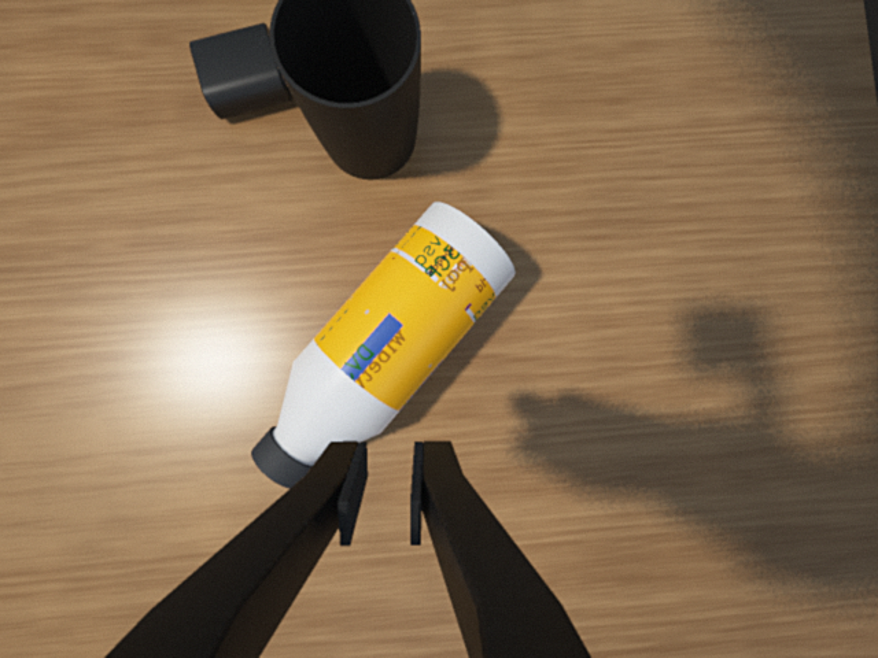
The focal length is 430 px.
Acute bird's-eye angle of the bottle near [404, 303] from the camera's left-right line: 50 deg
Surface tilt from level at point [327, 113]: 90 deg
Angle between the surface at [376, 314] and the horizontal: 19 deg
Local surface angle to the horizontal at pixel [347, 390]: 7 deg
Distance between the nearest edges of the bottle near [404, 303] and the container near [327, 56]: 33mm
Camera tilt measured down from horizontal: 86 deg
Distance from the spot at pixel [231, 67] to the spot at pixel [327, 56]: 54mm
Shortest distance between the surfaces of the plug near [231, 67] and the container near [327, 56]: 12mm
